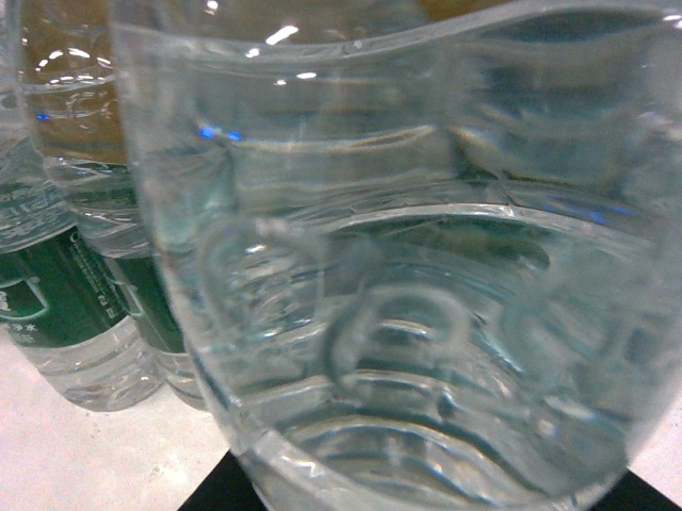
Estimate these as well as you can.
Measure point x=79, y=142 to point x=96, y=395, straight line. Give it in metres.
0.148 m

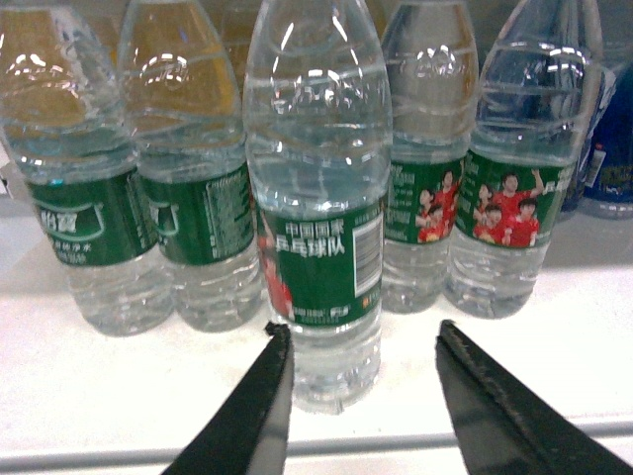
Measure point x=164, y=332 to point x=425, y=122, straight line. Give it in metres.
0.218 m

